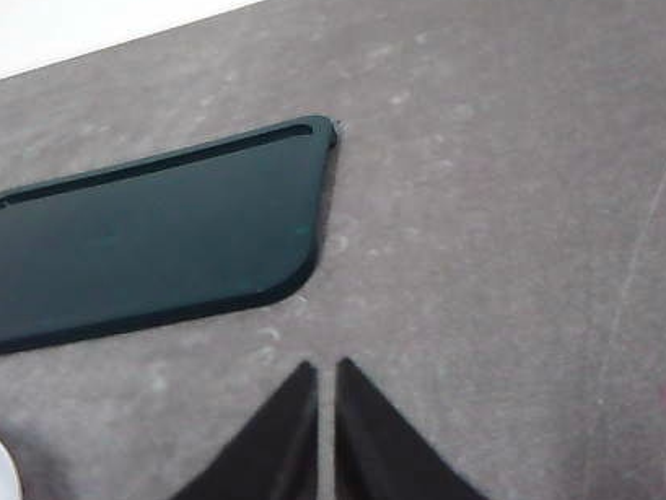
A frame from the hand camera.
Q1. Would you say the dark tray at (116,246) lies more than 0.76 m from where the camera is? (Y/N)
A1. N.

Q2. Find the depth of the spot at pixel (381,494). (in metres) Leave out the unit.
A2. 0.082

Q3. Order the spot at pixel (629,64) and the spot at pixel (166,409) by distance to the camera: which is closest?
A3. spot at pixel (166,409)

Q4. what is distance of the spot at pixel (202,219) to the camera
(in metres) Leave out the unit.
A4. 0.412

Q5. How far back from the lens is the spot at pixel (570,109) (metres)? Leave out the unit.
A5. 0.385

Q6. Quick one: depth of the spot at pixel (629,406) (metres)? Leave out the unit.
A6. 0.241

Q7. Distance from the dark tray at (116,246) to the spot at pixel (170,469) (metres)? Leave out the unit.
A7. 0.171

